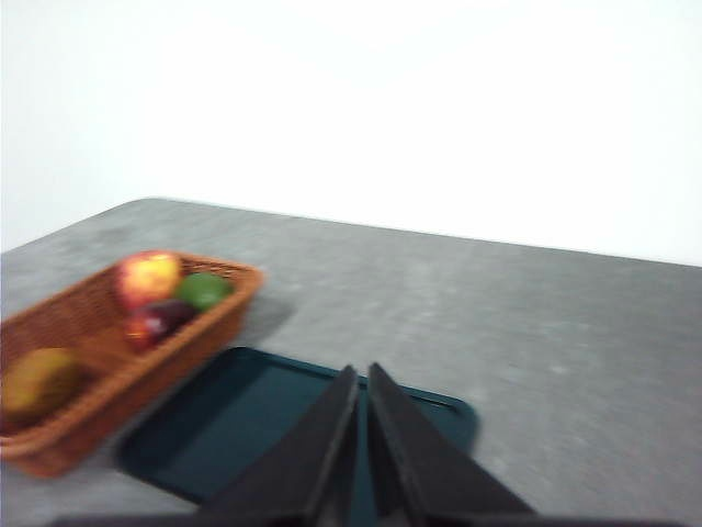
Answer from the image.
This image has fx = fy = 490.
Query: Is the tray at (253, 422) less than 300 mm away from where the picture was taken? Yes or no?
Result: No.
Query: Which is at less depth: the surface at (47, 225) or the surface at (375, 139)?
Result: The surface at (375, 139).
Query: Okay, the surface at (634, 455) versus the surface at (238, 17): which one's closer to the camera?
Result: The surface at (634, 455).
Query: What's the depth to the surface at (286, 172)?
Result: 837 mm.
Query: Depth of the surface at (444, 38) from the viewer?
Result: 641 mm.
